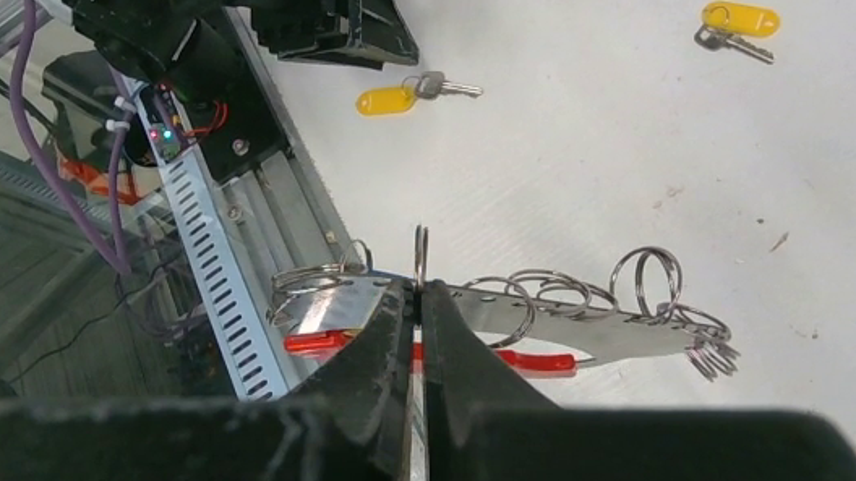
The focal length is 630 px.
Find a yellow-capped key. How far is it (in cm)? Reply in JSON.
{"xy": [735, 18], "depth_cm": 42.3}
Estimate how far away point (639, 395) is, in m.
0.370
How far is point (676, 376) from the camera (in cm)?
36.7
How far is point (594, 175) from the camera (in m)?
0.421
